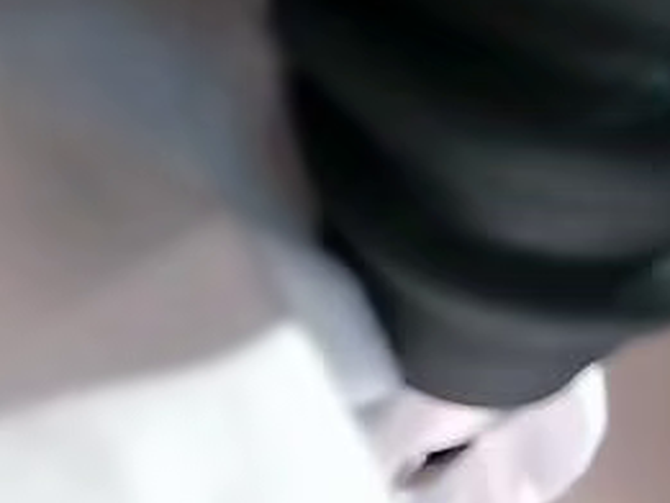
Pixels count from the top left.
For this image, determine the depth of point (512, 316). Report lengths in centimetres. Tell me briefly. It's roughly 8 centimetres from the lens.
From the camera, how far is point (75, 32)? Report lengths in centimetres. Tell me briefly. About 7 centimetres.
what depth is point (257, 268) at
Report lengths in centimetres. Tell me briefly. Its depth is about 8 centimetres.
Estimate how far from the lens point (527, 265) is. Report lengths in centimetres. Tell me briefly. Approximately 8 centimetres.
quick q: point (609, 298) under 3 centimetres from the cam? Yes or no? no
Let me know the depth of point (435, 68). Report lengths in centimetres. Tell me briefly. 7 centimetres, roughly.
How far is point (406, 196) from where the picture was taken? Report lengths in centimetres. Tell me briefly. 7 centimetres from the camera.
